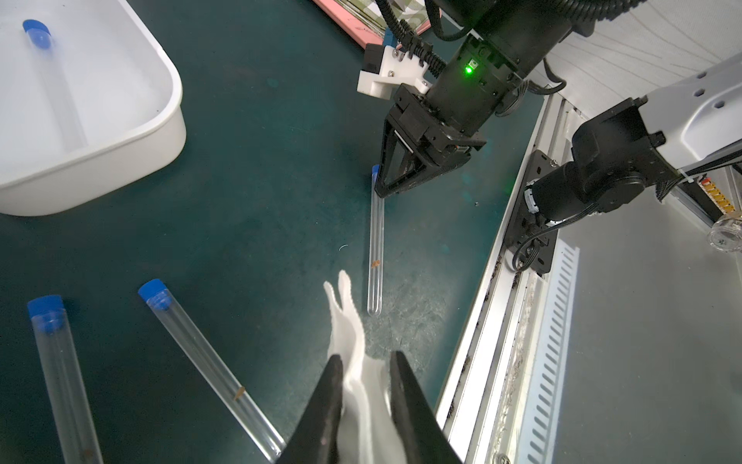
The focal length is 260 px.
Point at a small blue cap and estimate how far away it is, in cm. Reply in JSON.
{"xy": [153, 287], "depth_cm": 20.2}
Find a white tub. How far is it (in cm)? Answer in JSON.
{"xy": [122, 76], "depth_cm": 26.0}
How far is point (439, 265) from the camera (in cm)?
30.3
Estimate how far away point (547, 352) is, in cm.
30.4
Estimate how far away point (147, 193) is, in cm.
23.1
